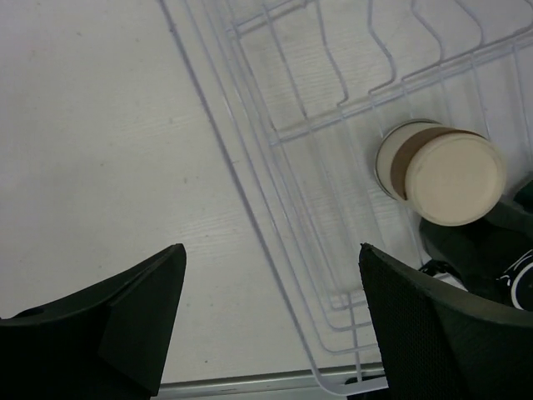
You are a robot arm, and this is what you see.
1. Please determine the vector pointing from the gripper's fingertips to the cup, with components in mm along the camera axes (x right, y down, z forward).
(118, -41, 72)
